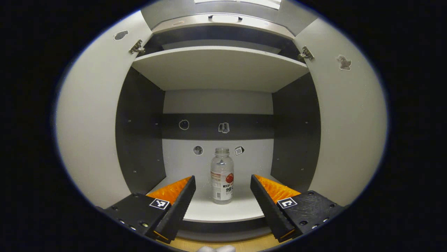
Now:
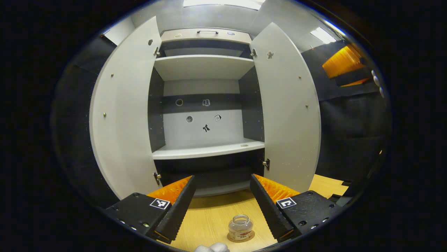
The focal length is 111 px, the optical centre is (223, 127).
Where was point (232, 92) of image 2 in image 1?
[262, 113]
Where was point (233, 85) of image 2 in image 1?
[265, 102]
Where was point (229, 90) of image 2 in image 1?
[258, 109]
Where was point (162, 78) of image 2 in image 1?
[159, 86]
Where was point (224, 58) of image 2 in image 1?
[259, 56]
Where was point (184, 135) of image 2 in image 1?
[189, 171]
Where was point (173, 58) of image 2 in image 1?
[163, 55]
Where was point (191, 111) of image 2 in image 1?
[201, 138]
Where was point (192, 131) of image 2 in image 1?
[201, 168]
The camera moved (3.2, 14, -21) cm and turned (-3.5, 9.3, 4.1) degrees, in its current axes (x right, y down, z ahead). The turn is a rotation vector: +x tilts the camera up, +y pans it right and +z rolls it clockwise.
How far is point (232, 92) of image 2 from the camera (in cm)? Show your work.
In image 1: (262, 113)
Lens distortion: too large to triangulate
Depth by eye ≈ 67.0 cm
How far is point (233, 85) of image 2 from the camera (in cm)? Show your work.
In image 1: (265, 102)
Lens distortion: too large to triangulate
Depth by eye ≈ 67.0 cm
